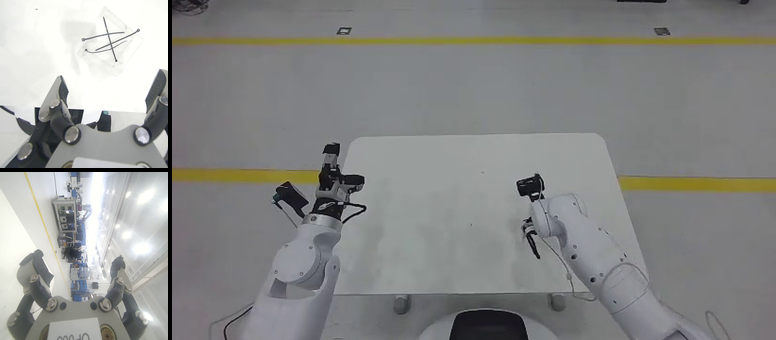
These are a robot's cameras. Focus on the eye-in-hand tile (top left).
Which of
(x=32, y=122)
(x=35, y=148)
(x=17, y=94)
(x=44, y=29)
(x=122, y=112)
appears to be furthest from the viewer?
(x=122, y=112)

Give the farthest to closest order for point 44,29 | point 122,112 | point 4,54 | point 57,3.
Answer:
1. point 122,112
2. point 4,54
3. point 44,29
4. point 57,3

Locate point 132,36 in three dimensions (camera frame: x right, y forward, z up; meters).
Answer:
(0.108, 0.178, 0.106)

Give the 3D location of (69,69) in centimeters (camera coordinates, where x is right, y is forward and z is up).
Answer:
(-3.2, 23.9, 3.8)

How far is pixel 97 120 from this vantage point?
822 mm

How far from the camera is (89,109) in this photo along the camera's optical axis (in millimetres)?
306

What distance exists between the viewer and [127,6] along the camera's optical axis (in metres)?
0.148

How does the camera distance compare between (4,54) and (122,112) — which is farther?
(122,112)

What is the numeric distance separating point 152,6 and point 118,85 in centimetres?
20.1

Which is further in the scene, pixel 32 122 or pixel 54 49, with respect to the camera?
pixel 32 122

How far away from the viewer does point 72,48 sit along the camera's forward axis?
0.689 feet

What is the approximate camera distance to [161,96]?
0.215 ft

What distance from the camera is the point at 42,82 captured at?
26.6cm

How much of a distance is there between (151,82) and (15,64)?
341mm

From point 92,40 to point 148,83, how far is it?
0.201 meters

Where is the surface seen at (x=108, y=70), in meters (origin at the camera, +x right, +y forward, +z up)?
(0.061, 0.230, 0.036)

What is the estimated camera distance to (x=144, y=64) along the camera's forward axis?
210 millimetres

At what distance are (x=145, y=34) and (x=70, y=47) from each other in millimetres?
176

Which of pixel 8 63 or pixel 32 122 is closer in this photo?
pixel 8 63

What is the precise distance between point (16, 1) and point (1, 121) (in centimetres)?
147.0

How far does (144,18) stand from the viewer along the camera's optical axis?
0.154 metres

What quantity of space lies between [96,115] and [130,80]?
2.000ft

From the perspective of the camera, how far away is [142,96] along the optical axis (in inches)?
10.46
